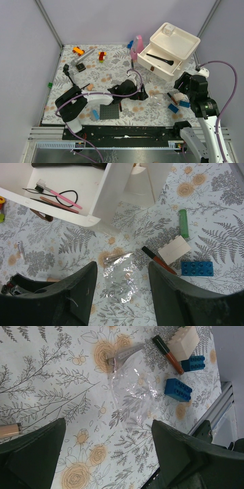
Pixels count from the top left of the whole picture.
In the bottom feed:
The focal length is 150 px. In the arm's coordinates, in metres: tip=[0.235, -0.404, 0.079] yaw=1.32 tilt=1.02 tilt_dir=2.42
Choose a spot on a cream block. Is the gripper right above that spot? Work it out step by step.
Cream block: pixel (183, 342)
Going straight down, the gripper lands at: (78, 418)
Gap right in the picture ~ 0.191 m
Gap up in the picture ~ 0.134 m
Picture right, in the arm's axes = (cos(yaw), sin(yaw)) = (cos(1.32), sin(1.32)) = (0.248, 0.969)
Picture up, in the arm's axes = (-sin(yaw), cos(yaw)) = (-0.969, 0.248)
Move = gap right * picture right + gap up * picture up = 0.191 * (0.248, 0.969) + 0.134 * (-0.969, 0.248) = (-0.082, 0.218) m
New position = tip + move = (0.235, -0.404) + (-0.082, 0.218) = (0.153, -0.186) m
Length of the move = sqrt((-0.082)**2 + 0.218**2) = 0.233 m
Lined up (within 0.02 m)? 0.233 >= 0.02, so no
